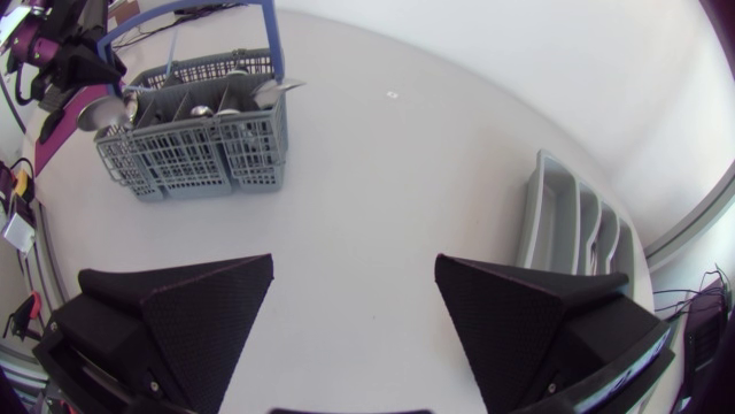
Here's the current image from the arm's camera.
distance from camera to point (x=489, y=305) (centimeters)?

6.3 cm

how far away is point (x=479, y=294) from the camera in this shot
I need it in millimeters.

68 mm

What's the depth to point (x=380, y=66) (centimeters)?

51.3 cm

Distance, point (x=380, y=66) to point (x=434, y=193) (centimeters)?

33.0 cm

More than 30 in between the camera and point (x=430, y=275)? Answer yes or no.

No

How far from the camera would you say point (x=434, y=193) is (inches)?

13.2 in

